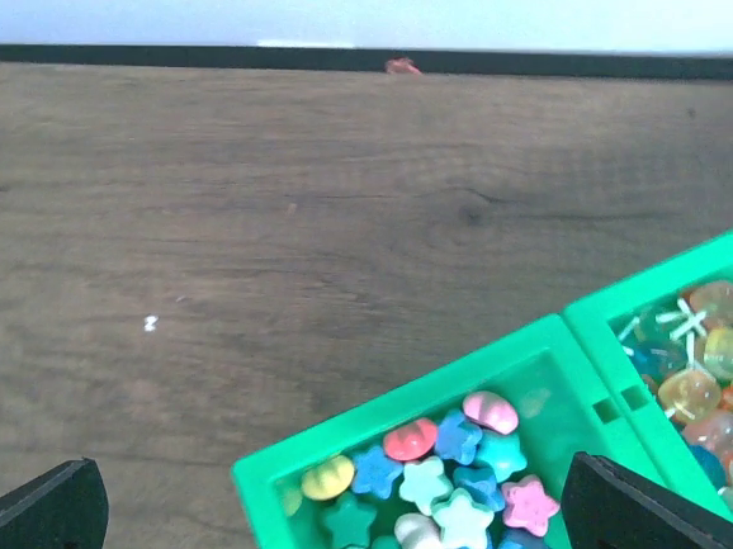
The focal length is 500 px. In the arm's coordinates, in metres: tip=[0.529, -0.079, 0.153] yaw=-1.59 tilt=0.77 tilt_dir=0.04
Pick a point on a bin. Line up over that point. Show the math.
Bin: at (340, 445)
Where the gripper would land: (352, 483)
Error right in the image ≈ -0.002 m
Error up in the image ≈ 0.012 m
Image right, in the arm's axes = (cos(yaw), sin(yaw)) = (cos(-1.59), sin(-1.59)) = (-0.019, -1.000)
Image up, in the arm's axes = (-sin(yaw), cos(yaw)) = (1.000, -0.019)
Move = error right × image right + error up × image up = -0.002 × (-0.019, -1.000) + 0.012 × (1.000, -0.019) = (0.012, 0.002) m
Target = tip + move = (0.529, -0.079) + (0.012, 0.002) = (0.541, -0.077) m
Distance to move = √(0.012² + 0.002²) = 0.012 m
Lined up before moving (within 0.02 m)? 0.012 < 0.02, so yes
